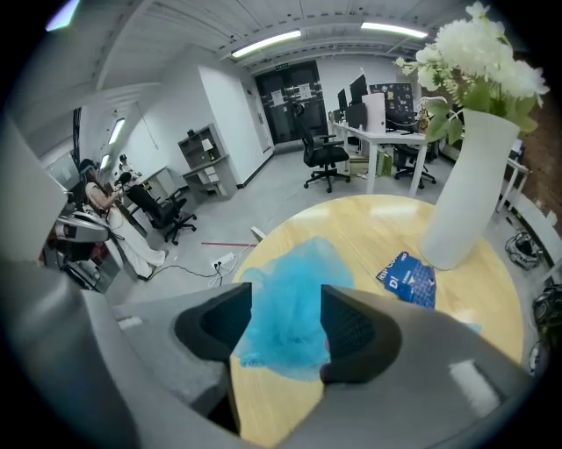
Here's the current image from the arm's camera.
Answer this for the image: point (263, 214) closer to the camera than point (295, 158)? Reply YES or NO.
YES.

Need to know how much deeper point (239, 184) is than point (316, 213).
215cm.

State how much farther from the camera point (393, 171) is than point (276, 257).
153cm.

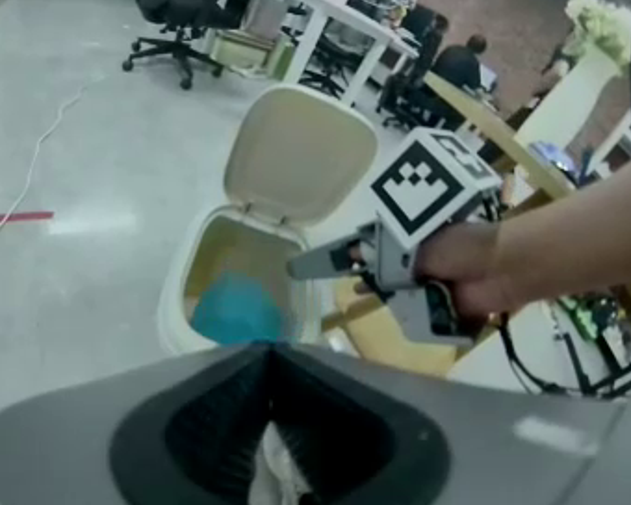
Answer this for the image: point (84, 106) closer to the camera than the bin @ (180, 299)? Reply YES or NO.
NO.

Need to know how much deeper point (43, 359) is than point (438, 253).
23cm.

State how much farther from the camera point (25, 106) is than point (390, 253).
45cm.

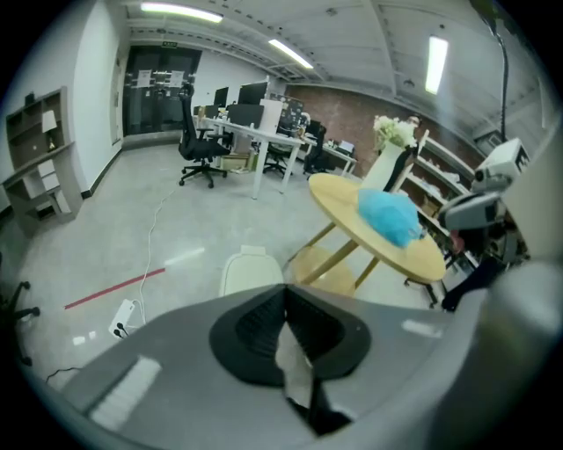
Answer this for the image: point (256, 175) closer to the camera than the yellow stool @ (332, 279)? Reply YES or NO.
NO.

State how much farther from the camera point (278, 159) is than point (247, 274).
199cm.

